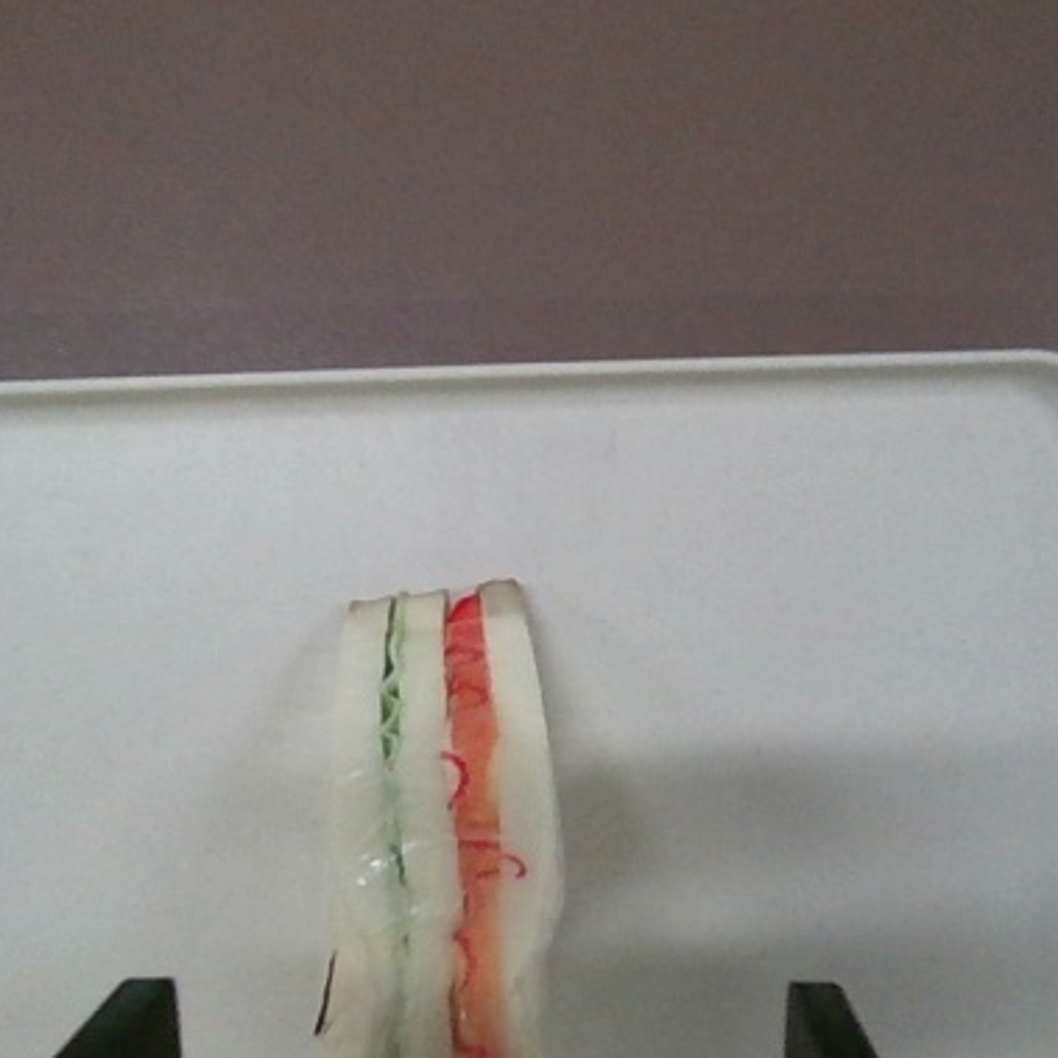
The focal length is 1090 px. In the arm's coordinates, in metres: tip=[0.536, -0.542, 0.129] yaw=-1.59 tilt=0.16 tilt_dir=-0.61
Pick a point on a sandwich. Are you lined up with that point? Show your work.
Sandwich: pixel (439, 908)
Where the gripper would land: (486, 900)
Error right in the picture ≈ -0.009 m
Error up in the picture ≈ -0.002 m
Picture right, in the arm's axes = (cos(yaw), sin(yaw)) = (cos(-1.59), sin(-1.59)) = (-0.019, -1.000)
Picture up, in the arm's axes = (-sin(yaw), cos(yaw)) = (1.000, -0.019)
Move = error right × picture right + error up × picture up = -0.009 × (-0.019, -1.000) + (-0.002) × (1.000, -0.019) = (-0.002, 0.009) m
New position = tip + move = (0.536, -0.542) + (-0.002, 0.009) = (0.534, -0.533) m
Distance to move = √((-0.002)² + 0.009²) = 0.009 m
Lined up (within 0.02 m)? 0.009 < 0.02, so yes
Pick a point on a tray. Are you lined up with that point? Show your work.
Tray: pixel (844, 615)
Where the gripper would land: (486, 900)
Error right in the picture ≈ 0.101 m
Error up in the picture ≈ 0.057 m
Picture right, in the arm's axes = (cos(yaw), sin(yaw)) = (cos(-1.59), sin(-1.59)) = (-0.019, -1.000)
Picture up, in the arm's axes = (-sin(yaw), cos(yaw)) = (1.000, -0.019)
Move = error right × picture right + error up × picture up = 0.101 × (-0.019, -1.000) + 0.057 × (1.000, -0.019) = (0.055, -0.102) m
New position = tip + move = (0.536, -0.542) + (0.055, -0.102) = (0.591, -0.644) m
Distance to move = √(0.055² + (-0.102)²) = 0.116 m
Lined up (within 0.02 m)? 0.116 ≥ 0.02, so no
